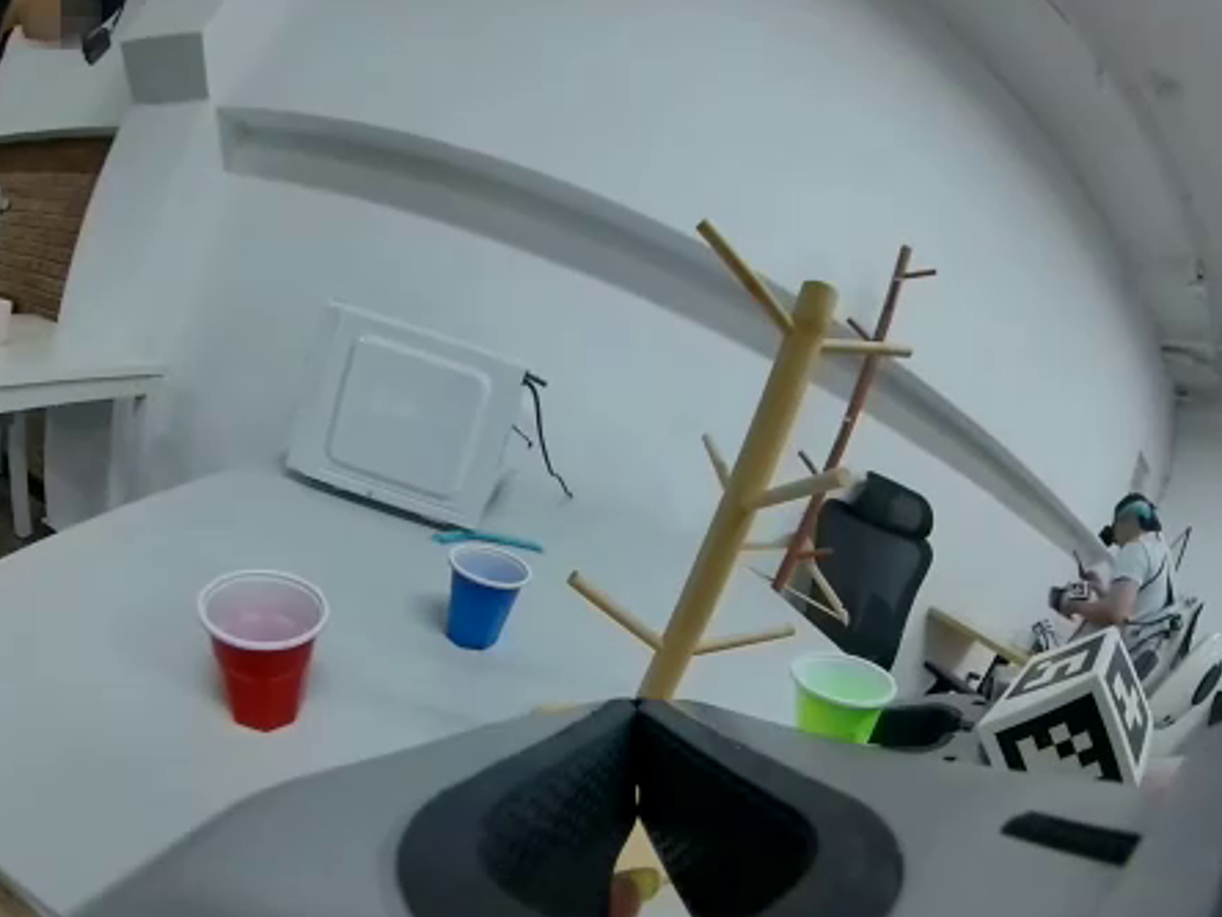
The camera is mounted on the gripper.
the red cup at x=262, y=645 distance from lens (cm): 16.1
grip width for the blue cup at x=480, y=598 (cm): 5.9
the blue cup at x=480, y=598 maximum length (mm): 95
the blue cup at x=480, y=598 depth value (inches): 13.1
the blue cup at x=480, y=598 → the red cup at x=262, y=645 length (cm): 18.0
